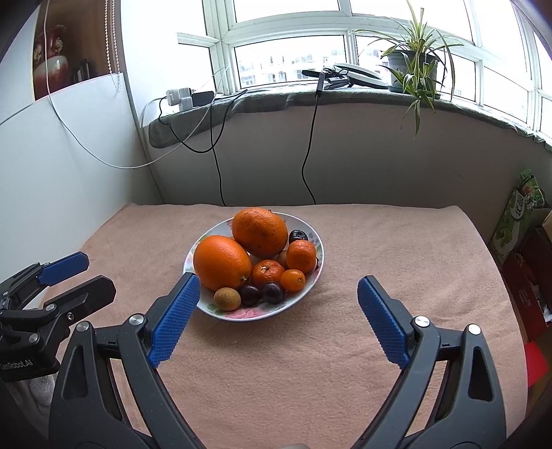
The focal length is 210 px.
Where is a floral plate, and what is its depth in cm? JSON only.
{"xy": [261, 311], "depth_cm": 20.0}
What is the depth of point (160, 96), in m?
0.568
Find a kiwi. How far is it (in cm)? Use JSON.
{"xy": [227, 298], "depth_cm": 19.8}
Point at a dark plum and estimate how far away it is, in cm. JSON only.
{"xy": [296, 234], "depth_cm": 26.2}
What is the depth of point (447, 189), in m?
0.428
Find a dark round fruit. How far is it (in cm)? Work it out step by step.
Location: (273, 293)
Edge pixels: (262, 287), (283, 298)
Size in the image = sqrt((283 - 262)**2 + (298 - 287)**2) = 24 px
Physical size ~ 2.3 cm
Distance from the camera = focal length * physical size / size in the image = 210 * 2.3 / 24 = 20.1 cm
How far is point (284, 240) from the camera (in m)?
0.258
